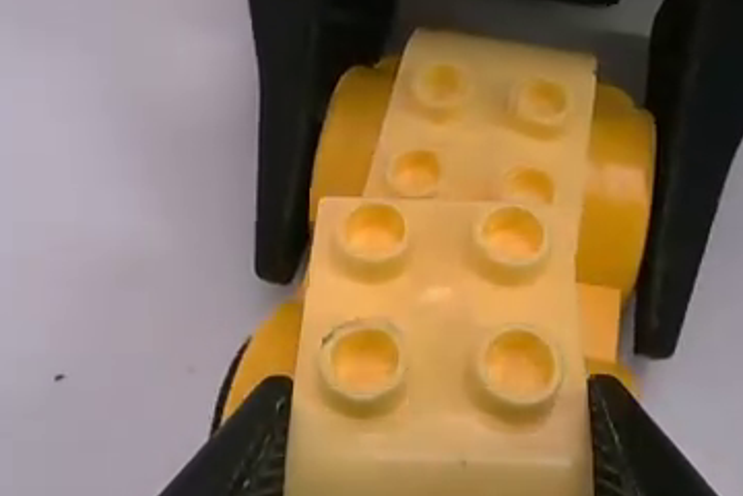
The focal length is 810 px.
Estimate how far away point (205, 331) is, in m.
0.148
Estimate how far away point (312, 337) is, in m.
0.089
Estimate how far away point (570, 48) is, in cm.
18.9
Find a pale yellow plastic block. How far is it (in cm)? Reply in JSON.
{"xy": [438, 461], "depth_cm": 8.1}
